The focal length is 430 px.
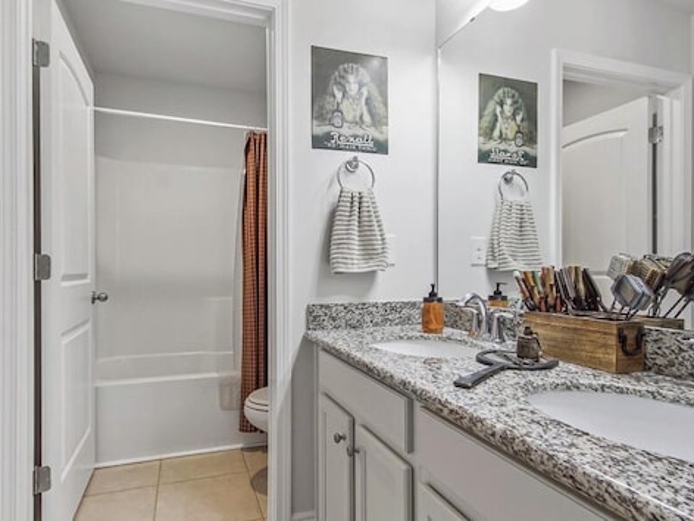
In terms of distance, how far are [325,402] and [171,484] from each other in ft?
3.84

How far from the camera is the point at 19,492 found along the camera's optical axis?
1.25m

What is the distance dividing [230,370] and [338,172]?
5.09 feet

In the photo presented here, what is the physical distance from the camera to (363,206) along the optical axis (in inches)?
63.3

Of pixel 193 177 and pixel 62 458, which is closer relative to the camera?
pixel 62 458

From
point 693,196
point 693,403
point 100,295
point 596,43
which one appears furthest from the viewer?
point 100,295

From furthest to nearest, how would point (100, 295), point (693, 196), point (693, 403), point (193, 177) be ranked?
point (193, 177), point (100, 295), point (693, 196), point (693, 403)

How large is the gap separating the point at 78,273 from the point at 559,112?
1863 millimetres

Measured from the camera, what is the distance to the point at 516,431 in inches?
24.9

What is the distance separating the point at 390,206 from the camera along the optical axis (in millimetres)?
1702

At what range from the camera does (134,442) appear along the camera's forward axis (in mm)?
2267

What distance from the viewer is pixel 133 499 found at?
188 centimetres

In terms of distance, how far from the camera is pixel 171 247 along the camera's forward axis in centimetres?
277

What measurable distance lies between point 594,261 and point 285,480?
1266 mm

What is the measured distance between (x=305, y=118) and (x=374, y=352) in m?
0.91

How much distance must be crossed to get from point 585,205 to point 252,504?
5.81 feet

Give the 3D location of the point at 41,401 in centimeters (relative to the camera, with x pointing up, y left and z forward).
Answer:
(-48, 105, 141)

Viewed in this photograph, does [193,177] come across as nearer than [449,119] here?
No

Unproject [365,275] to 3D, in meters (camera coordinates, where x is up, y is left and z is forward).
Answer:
(-0.06, -0.07, 1.67)

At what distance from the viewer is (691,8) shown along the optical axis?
94cm

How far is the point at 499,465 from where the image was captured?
2.18ft

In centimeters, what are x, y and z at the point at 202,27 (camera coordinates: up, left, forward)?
(116, 72, 209)
